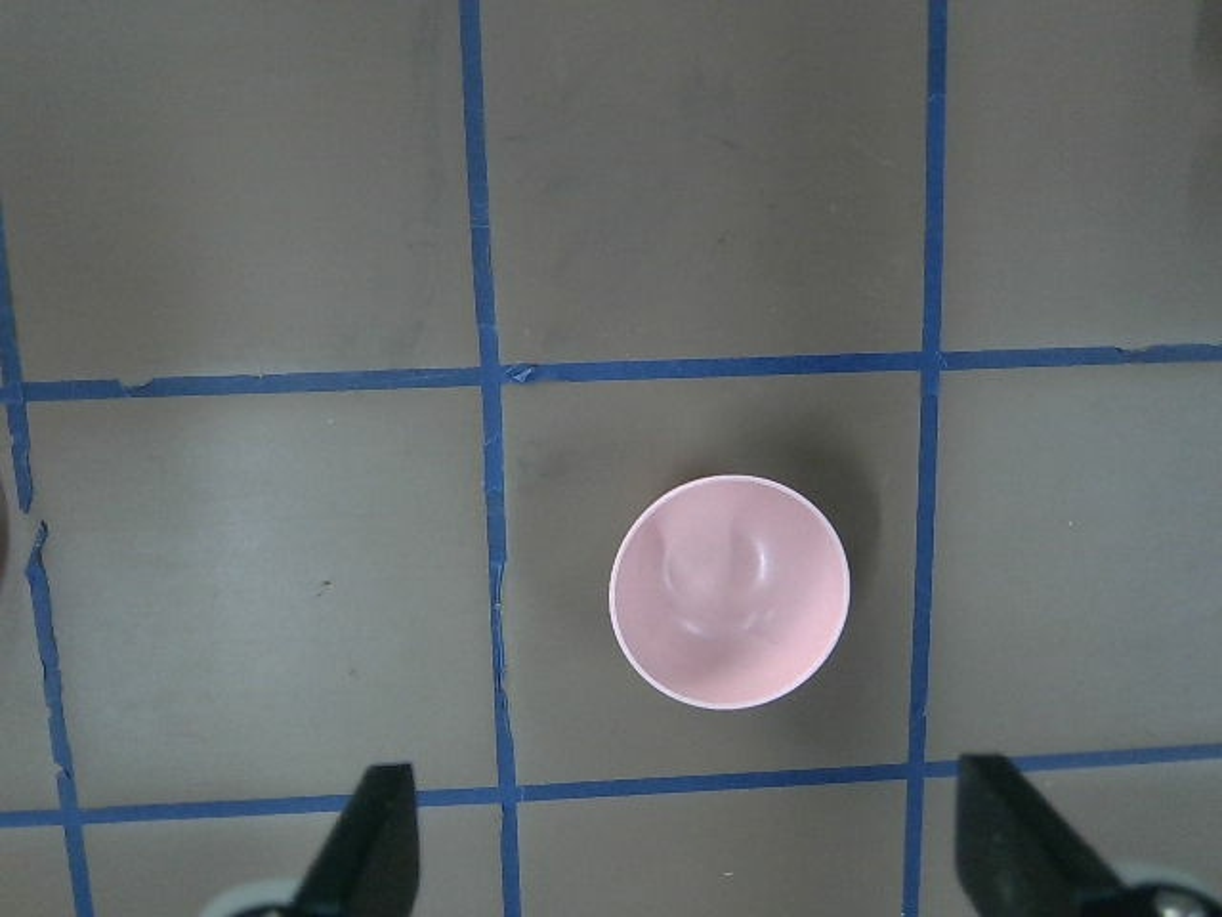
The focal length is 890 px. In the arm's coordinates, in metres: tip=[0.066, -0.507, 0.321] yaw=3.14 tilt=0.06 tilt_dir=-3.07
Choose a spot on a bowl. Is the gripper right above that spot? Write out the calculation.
Bowl: at (732, 568)
Where the gripper would land: (605, 510)
Offset right in the image ≈ 0.069 m
Offset up in the image ≈ -0.035 m
Image right, in the arm's axes = (cos(yaw), sin(yaw)) = (cos(3.14), sin(3.14)) = (-1.000, 0.002)
Image up, in the arm's axes = (-sin(yaw), cos(yaw)) = (-0.002, -1.000)
Move = offset right × image right + offset up × image up = 0.069 × (-1.000, 0.002) + (-0.035) × (-0.002, -1.000) = (-0.069, 0.035) m
New position = tip + move = (0.066, -0.507) + (-0.069, 0.035) = (-0.003, -0.472) m
Length of the move = √((-0.069)² + 0.035²) = 0.077 m
Lined up (within 0.02 m)? 0.077 ≥ 0.02, so no
